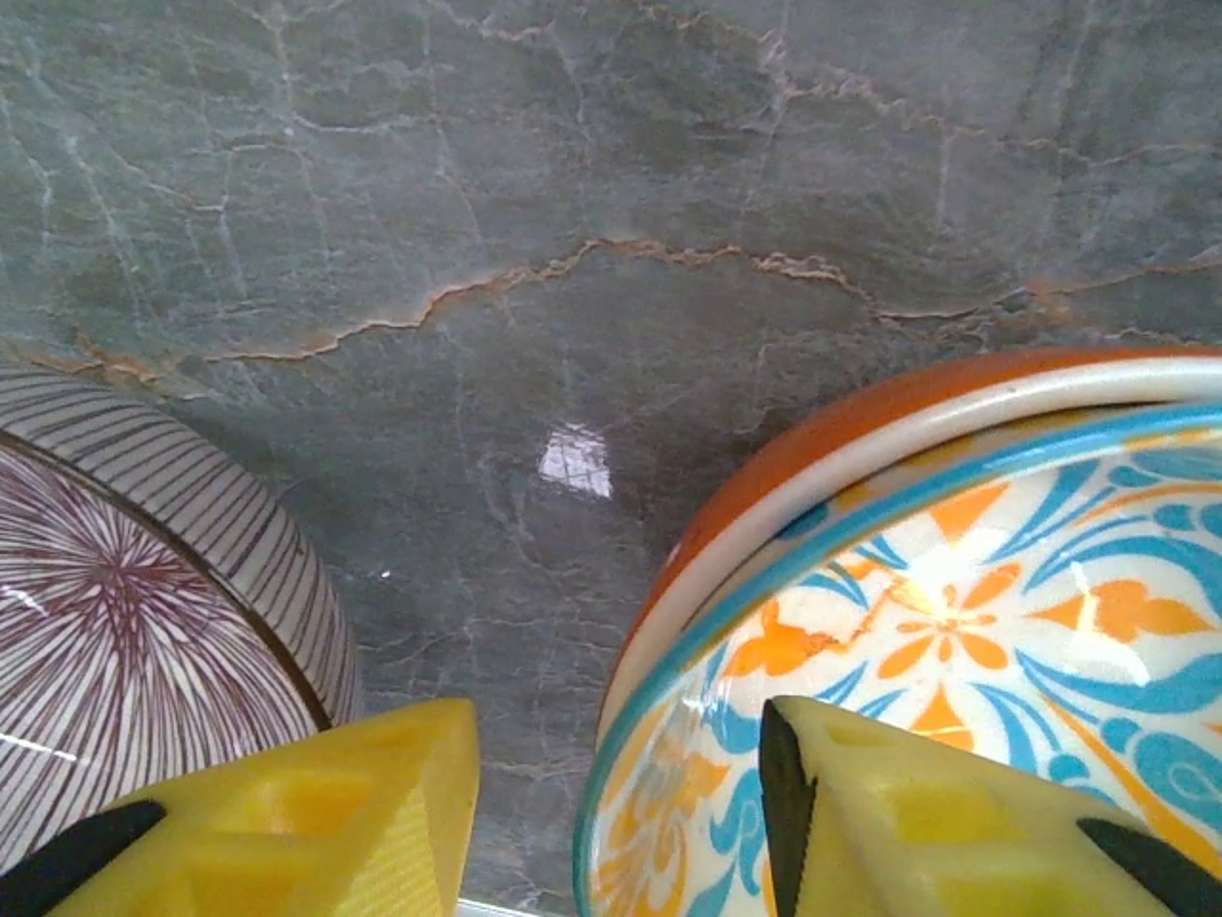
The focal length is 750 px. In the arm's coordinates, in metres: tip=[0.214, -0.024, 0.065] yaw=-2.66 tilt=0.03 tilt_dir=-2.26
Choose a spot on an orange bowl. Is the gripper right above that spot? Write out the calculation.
Orange bowl: pixel (993, 574)
Where the gripper would land: (605, 513)
Gap right in the image ≈ 0.060 m
Gap up in the image ≈ 0.003 m
Image right, in the arm's axes = (cos(yaw), sin(yaw)) = (cos(-2.66), sin(-2.66)) = (-0.886, -0.463)
Image up, in the arm's axes = (-sin(yaw), cos(yaw)) = (0.463, -0.886)
Move = gap right · image right + gap up · image up = 0.060 · (-0.886, -0.463) + 0.003 · (0.463, -0.886) = (-0.052, -0.030) m
New position = tip + move = (0.214, -0.024) + (-0.052, -0.030) = (0.162, -0.054) m
Distance to move = √((-0.052)² + (-0.030)²) = 0.060 m
Lined up (within 0.02 m)? 0.060 ≥ 0.02, so no
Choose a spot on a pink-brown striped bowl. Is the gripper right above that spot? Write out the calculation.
Pink-brown striped bowl: pixel (113, 631)
Where the gripper would land: (605, 513)
Gap right in the image ≈ -0.096 m
Gap up in the image ≈ -0.018 m
Image right, in the arm's axes = (cos(yaw), sin(yaw)) = (cos(-2.66), sin(-2.66)) = (-0.886, -0.463)
Image up, in the arm's axes = (-sin(yaw), cos(yaw)) = (0.463, -0.886)
Move = gap right · image right + gap up · image up = -0.096 · (-0.886, -0.463) + (-0.018) · (0.463, -0.886) = (0.077, 0.060) m
New position = tip + move = (0.214, -0.024) + (0.077, 0.060) = (0.291, 0.036) m
Distance to move = √(0.077² + 0.060²) = 0.098 m
Lined up (within 0.02 m)? 0.098 ≥ 0.02, so no
